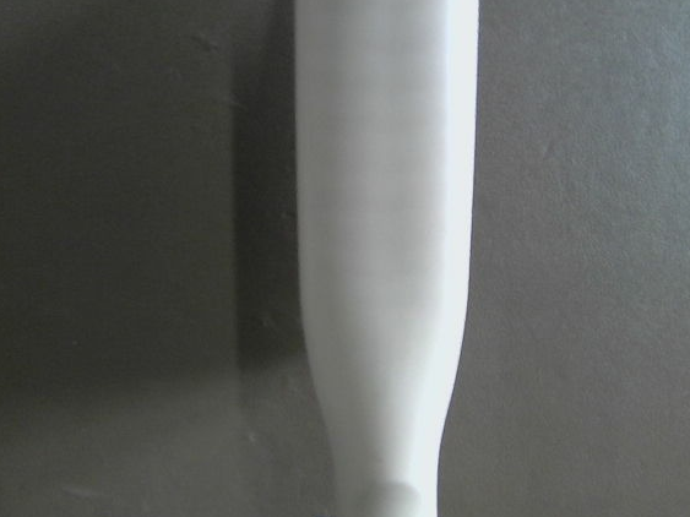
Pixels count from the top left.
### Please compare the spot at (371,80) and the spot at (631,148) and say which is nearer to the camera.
the spot at (371,80)

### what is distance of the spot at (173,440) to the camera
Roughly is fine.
195 millimeters

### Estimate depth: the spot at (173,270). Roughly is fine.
188 millimeters

